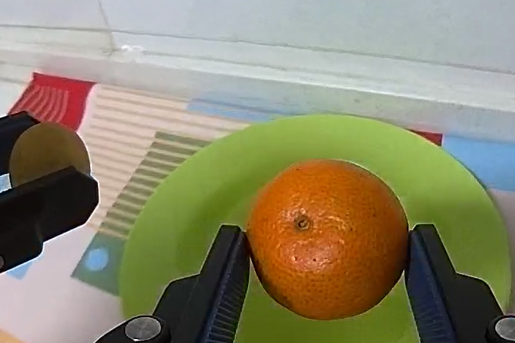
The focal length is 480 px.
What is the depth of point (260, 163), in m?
0.315
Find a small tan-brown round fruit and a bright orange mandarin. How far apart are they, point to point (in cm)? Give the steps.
Small tan-brown round fruit: at (47, 147), depth ≈ 12.6 cm
Bright orange mandarin: at (325, 228), depth ≈ 10.6 cm
Offset in the image plane ≈ 8.4 cm
Depth offset = 12.6 - 10.6 = 2.0 cm
Total distance = √(offset in the image plane² + depth offset²) = √(8.4² + 2.0²) = 8.6 cm
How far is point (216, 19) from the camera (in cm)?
33.5
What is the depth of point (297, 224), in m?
0.108
